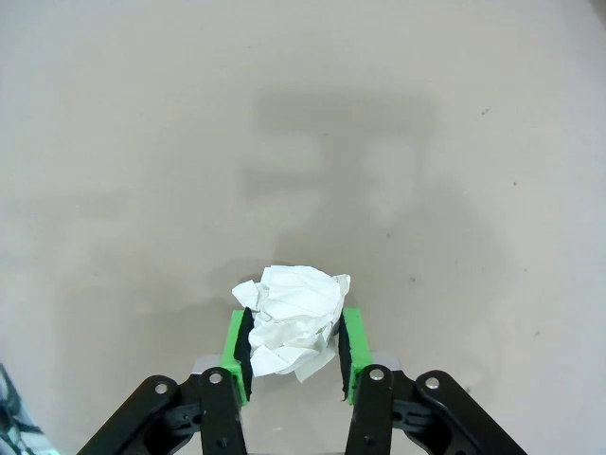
**Which is farther away in this picture, the spot at (x=391, y=348) or the spot at (x=489, y=108)?**
My answer is the spot at (x=391, y=348).

**closer one? the spot at (x=534, y=391) / the spot at (x=271, y=35)**
The spot at (x=271, y=35).

**Camera-wise, the spot at (x=415, y=402) or the spot at (x=86, y=72), which is closer?**
The spot at (x=415, y=402) is nearer the lens.

**Need depth of the spot at (x=564, y=223) from the camera.**
Estimated at 0.145 metres.

